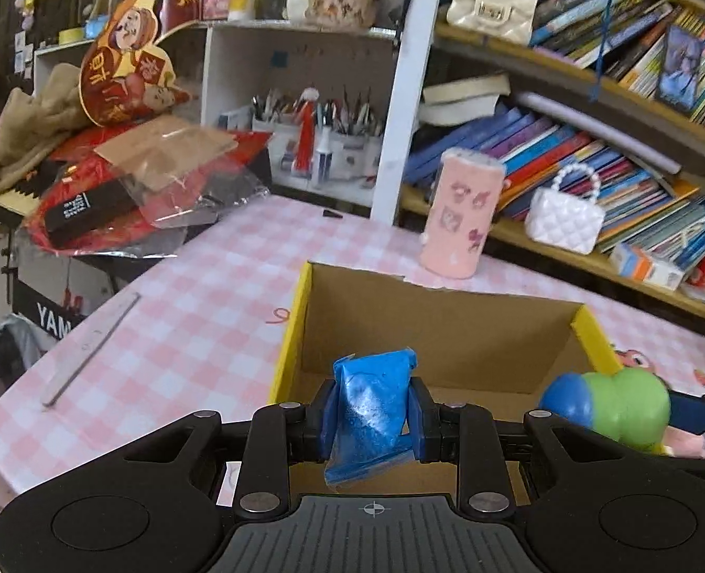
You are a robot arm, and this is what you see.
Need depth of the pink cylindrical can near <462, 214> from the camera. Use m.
0.475
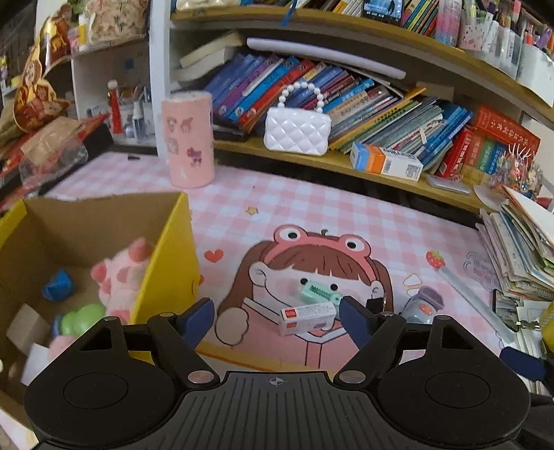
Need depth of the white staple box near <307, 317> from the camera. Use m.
0.239
